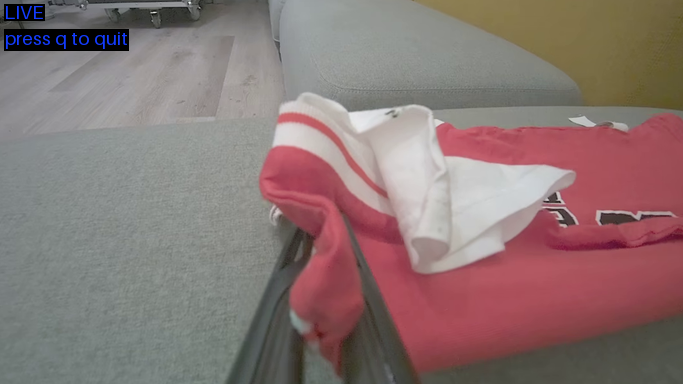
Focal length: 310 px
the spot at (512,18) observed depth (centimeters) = 87
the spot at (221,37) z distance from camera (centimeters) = 197
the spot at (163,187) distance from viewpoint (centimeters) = 22
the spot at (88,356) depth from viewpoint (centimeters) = 13
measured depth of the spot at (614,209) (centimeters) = 22
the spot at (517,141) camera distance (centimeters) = 30
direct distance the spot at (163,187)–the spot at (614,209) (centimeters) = 32
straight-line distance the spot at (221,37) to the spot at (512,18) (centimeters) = 173
